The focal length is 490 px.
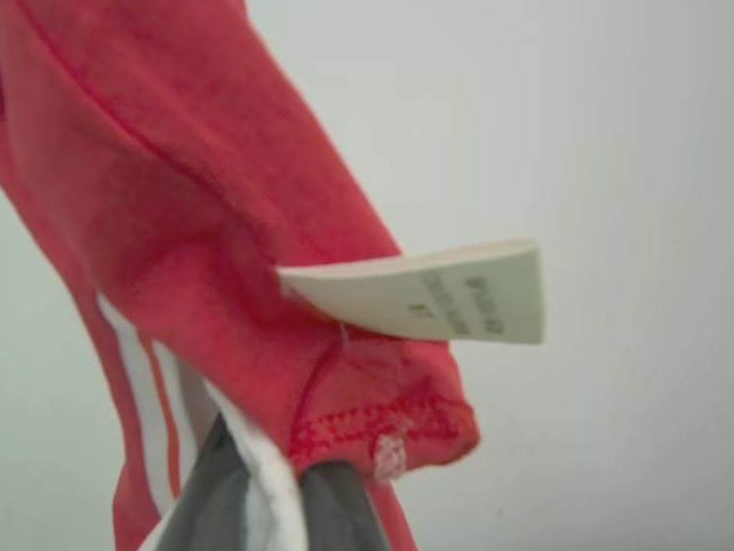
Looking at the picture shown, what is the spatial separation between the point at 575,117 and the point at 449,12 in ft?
0.579

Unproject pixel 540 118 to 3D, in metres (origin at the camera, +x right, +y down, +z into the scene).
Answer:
(0.184, -0.168, 0.592)

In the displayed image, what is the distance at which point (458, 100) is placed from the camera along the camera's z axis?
0.591 metres

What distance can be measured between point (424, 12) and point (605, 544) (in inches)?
27.40

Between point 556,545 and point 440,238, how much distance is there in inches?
17.49

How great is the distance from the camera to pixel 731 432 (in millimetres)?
629

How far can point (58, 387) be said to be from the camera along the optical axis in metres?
0.630

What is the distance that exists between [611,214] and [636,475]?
1.083 ft

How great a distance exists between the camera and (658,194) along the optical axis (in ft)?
1.966

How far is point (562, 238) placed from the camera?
0.607 meters

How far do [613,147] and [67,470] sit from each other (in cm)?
84.3

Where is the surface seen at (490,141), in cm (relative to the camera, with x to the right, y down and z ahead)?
(13.3, -14.6, 59.6)

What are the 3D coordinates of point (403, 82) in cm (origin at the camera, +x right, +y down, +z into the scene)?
(3.7, -21.4, 58.9)

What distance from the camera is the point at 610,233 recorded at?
1.986 ft

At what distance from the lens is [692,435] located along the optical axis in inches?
24.84

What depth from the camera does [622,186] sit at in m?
0.599

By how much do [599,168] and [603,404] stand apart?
27.8cm

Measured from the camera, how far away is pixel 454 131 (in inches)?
23.43
